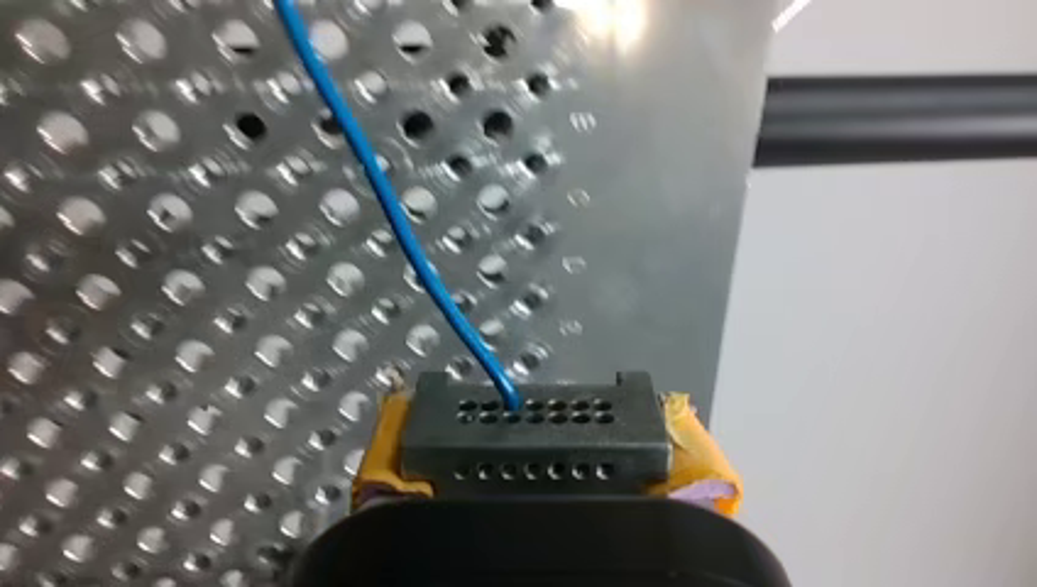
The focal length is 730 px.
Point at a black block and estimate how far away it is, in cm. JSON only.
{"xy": [539, 434], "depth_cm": 11.1}
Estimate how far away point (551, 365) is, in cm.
22.0
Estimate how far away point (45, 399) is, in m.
0.194
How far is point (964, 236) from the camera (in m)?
0.283
